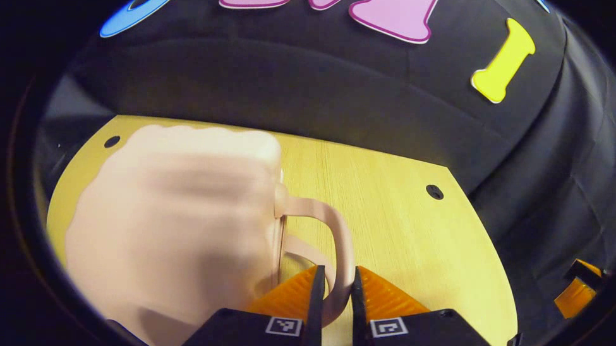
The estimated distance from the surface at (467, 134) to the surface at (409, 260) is 398 millimetres.
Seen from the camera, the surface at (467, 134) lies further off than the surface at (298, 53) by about 109 millimetres.
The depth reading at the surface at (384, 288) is 92 millimetres.
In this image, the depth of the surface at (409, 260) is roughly 254 millimetres.
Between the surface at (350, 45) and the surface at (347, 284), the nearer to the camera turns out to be the surface at (347, 284).
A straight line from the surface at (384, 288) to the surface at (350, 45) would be 366 millimetres long.
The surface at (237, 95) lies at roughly 337 millimetres from the camera.
